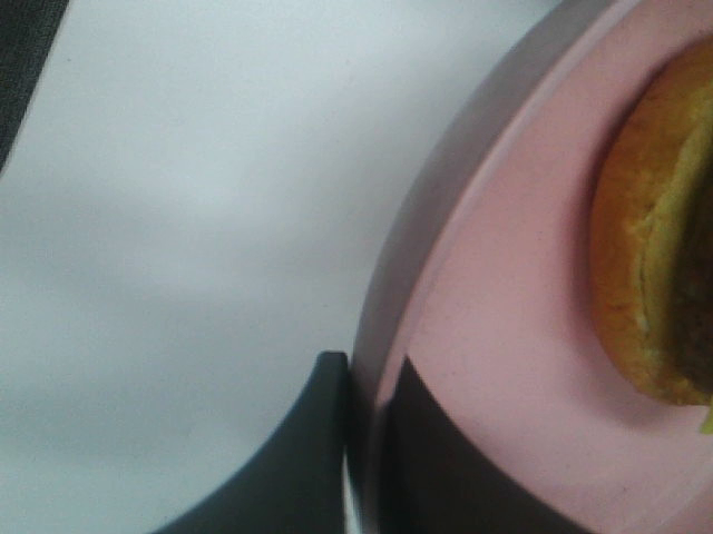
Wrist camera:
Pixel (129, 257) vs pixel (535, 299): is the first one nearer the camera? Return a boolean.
False
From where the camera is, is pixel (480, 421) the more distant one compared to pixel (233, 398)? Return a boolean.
False
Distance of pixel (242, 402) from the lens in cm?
Around 23.4 cm.
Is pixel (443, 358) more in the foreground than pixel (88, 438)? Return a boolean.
True
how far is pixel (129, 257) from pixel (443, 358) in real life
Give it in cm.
Around 12.9 cm.
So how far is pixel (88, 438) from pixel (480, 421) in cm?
Around 15.7 cm.
